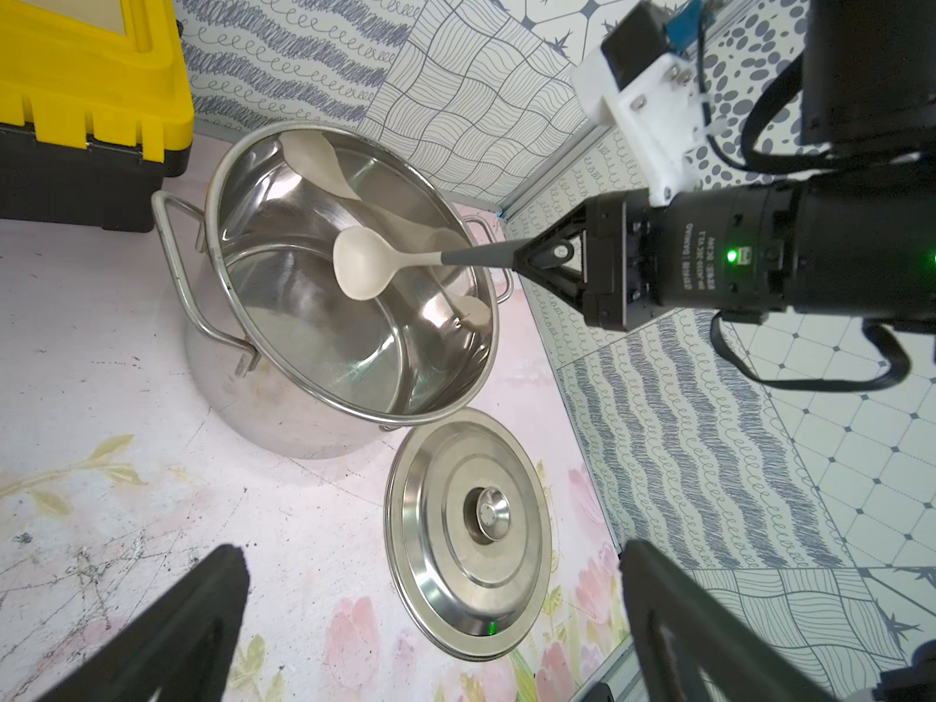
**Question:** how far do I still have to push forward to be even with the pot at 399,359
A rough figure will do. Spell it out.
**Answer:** fifteen inches

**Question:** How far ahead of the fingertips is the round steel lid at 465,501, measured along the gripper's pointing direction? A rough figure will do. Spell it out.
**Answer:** eleven inches

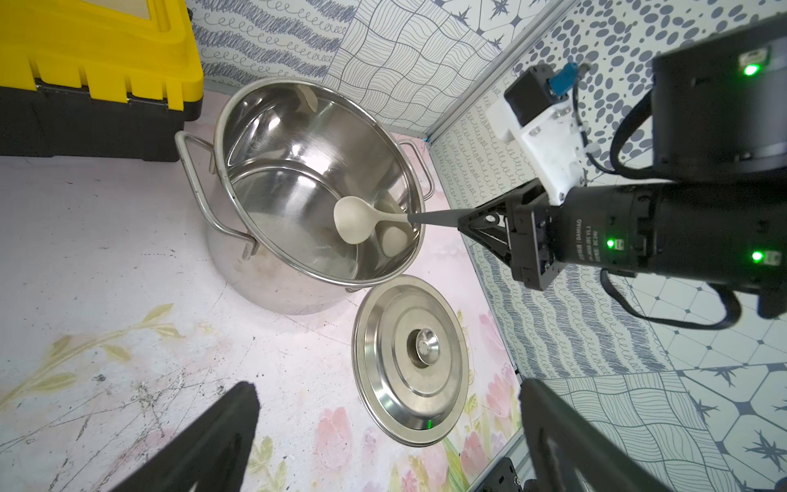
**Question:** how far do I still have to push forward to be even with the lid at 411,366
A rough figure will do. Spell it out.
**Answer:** ten inches

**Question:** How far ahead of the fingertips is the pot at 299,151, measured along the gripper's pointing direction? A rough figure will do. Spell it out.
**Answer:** sixteen inches

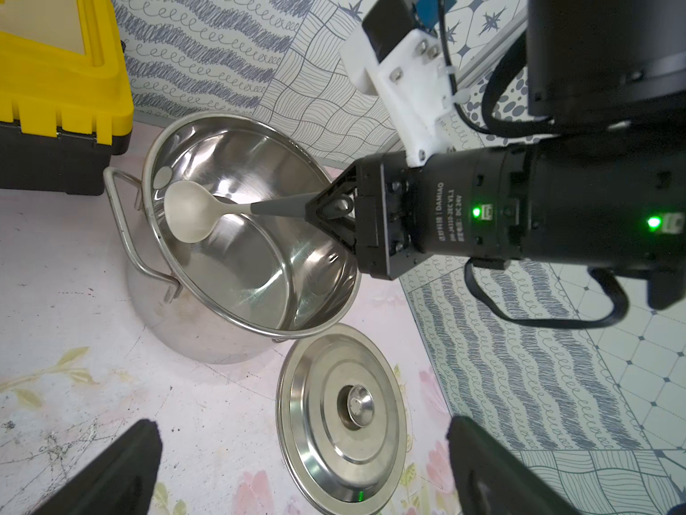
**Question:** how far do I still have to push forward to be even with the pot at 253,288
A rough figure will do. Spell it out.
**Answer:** fourteen inches

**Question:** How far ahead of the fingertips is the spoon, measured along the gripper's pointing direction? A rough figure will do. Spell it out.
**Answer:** twelve inches

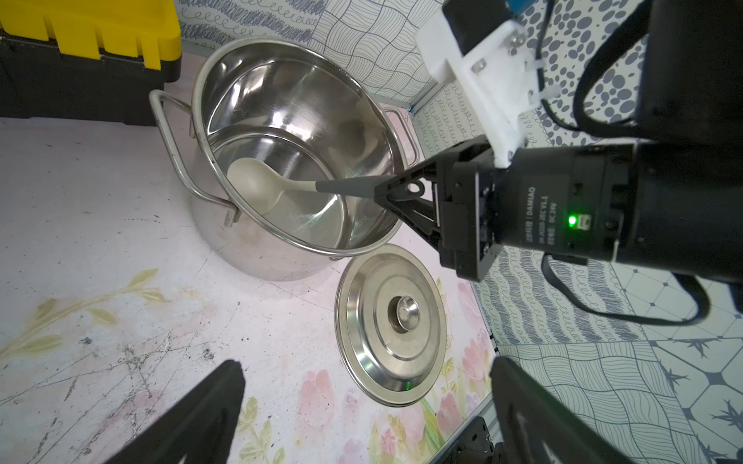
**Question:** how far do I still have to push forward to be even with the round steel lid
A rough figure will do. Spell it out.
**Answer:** eleven inches

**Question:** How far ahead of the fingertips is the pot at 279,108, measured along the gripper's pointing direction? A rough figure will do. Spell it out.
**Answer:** fifteen inches

